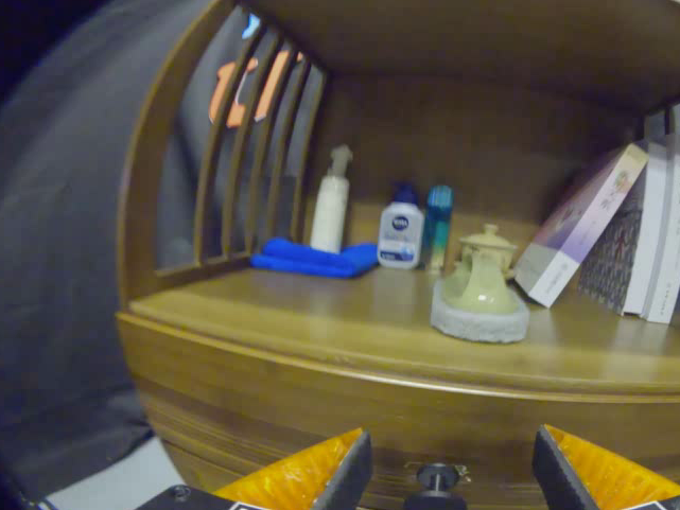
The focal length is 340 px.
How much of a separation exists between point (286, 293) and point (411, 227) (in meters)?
0.23

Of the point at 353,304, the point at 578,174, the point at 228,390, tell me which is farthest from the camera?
the point at 578,174

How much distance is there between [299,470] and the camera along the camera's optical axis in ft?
0.33

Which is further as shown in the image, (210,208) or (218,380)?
(210,208)

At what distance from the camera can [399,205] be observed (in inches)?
18.49

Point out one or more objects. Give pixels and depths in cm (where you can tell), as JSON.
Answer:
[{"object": "knob", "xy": [435, 494]}, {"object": "countertop", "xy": [297, 323], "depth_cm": 23.5}]

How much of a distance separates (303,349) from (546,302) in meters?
0.25

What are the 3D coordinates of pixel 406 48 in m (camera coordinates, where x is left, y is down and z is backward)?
(-0.056, -0.330, -0.381)

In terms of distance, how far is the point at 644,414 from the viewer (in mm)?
114

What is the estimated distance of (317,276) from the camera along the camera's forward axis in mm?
399

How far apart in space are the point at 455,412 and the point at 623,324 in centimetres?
22.6

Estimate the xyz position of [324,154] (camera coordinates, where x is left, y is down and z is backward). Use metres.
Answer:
(0.036, -0.187, -0.539)

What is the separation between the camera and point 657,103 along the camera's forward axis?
28.3 centimetres

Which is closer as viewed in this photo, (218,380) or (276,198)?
(218,380)

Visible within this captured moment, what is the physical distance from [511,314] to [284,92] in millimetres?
442

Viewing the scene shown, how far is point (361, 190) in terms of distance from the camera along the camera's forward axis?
52.6 cm

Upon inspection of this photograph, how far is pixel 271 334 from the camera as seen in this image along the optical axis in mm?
213

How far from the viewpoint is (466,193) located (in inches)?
18.57
